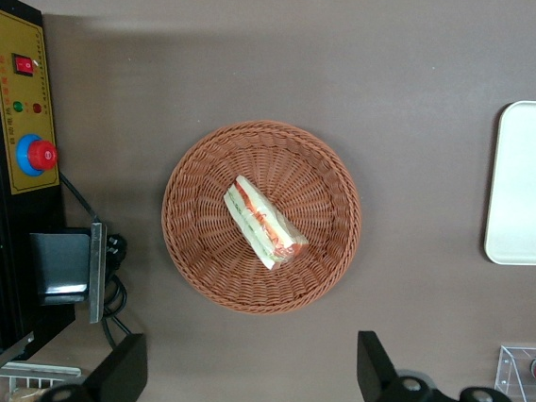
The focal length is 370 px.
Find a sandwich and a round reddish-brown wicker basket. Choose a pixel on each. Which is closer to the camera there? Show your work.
Sandwich: at (264, 223), depth ≈ 49.2 cm
Round reddish-brown wicker basket: at (204, 235), depth ≈ 58.2 cm
Compare the depths: 49.2 < 58.2
Closer to the camera: sandwich
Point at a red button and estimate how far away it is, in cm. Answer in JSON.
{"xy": [44, 155], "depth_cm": 51.1}
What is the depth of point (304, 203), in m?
0.58
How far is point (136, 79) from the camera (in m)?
0.56
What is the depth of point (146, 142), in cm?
57.2
